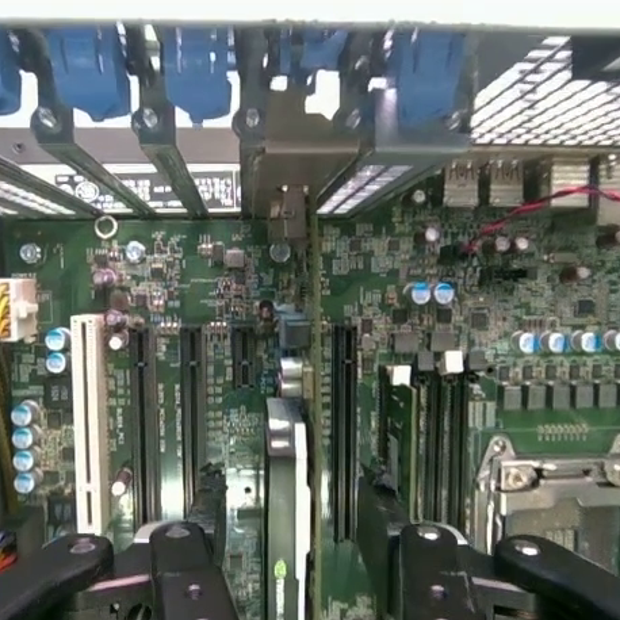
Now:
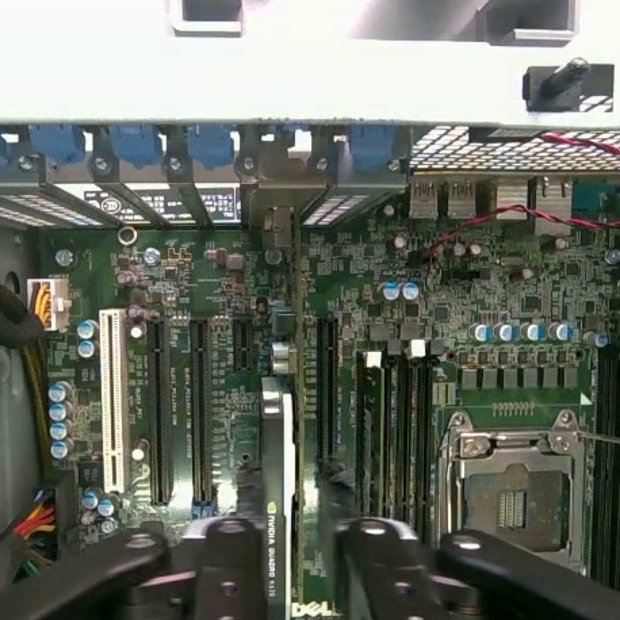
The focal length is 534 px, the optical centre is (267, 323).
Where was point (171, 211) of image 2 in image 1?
[158, 198]
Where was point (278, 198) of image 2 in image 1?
[290, 171]
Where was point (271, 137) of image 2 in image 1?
[283, 83]
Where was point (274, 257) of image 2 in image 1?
[280, 253]
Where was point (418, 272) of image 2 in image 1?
[452, 271]
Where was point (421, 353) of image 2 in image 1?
[459, 369]
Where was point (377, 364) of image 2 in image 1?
[405, 382]
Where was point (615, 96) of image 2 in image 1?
out of view
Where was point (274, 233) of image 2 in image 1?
[283, 220]
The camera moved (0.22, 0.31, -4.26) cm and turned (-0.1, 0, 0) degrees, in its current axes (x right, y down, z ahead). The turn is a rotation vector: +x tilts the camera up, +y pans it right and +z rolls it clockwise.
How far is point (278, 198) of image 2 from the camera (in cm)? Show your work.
Match in image 1: (290, 171)
Lens distortion: small
Without the rotation = (290, 171) rotated by (0.1, 0, 0) degrees = (290, 170)
Shift in y = 170 − 198 = -28 px
Pixels from centre = 170 − 323 = -153 px
Depth = (focal length × move down − pixels from centre × move ahead) ÷ shift = (534 × 0.31 − (-153) × (-4.26)) ÷ (-28) = (165.54 − 651.78) ÷ (-28) = -486.24 ÷ (-28) = 17.4 cm
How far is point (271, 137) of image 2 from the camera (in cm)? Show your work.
Match in image 1: (283, 83)
Lens distortion: small
Without the rotation = (283, 83) rotated by (0.1, 0, 0) degrees = (283, 82)
Shift in y = 82 − 137 = -55 px
Pixels from centre = 82 − 323 = -241 px
Depth = (focal length × move down − pixels from centre × move ahead) ÷ shift = (534 × 0.31 − (-241) × (-4.26)) ÷ (-55) = (165.54 − 1026.66) ÷ (-55) = -861.12 ÷ (-55) = 15.7 cm
